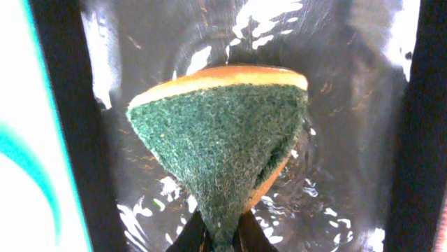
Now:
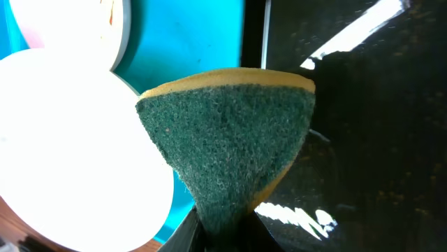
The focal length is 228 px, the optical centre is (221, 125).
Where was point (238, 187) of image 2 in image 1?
moved
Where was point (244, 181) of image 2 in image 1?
moved
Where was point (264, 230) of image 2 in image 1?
on the gripper
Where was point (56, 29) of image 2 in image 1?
out of view
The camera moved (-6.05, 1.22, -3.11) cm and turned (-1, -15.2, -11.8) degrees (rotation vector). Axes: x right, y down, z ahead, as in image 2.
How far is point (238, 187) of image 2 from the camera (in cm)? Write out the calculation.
In image 1: it moved, so can't triangulate
Depth by eye ≈ 7.1 cm
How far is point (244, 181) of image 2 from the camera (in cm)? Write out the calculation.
In image 1: it moved, so can't triangulate
Depth by eye ≈ 7.1 cm
